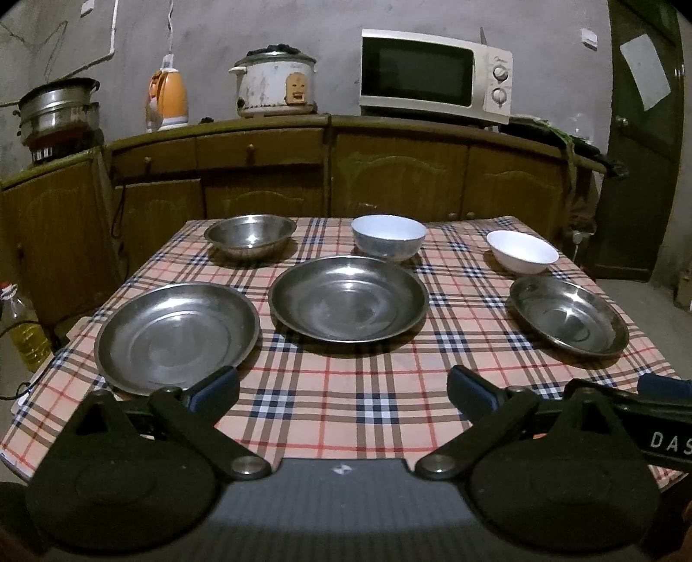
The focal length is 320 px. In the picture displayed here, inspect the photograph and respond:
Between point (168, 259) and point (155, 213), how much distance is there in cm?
48.3

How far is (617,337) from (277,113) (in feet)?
3.267

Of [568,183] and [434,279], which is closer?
[434,279]

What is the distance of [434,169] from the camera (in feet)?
2.591

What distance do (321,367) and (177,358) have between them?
0.545 feet

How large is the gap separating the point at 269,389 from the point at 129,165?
0.924 m

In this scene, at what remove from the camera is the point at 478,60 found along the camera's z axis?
670mm

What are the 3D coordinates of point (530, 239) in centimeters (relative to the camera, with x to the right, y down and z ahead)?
(37.4, -11.4, 57.2)

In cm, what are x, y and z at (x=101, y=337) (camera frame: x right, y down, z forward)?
(-28.8, 5.0, 30.1)

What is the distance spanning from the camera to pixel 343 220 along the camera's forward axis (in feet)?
2.346

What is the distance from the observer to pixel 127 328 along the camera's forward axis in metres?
0.346

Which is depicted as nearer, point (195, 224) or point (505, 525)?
point (505, 525)

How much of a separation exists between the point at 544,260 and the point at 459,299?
0.229 m

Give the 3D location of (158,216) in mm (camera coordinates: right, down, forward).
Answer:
(-584, -247, 873)

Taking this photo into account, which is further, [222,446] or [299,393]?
[299,393]

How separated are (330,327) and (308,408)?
126 millimetres

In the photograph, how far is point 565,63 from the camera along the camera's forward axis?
0.898 m

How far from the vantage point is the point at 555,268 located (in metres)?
0.556

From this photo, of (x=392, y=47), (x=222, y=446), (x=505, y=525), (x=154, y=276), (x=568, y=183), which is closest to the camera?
(x=505, y=525)

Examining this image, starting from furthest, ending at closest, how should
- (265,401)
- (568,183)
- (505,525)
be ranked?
(568,183)
(265,401)
(505,525)

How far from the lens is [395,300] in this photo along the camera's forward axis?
434mm

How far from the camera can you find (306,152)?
2.526 ft

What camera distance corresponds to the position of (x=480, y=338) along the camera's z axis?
1.226ft
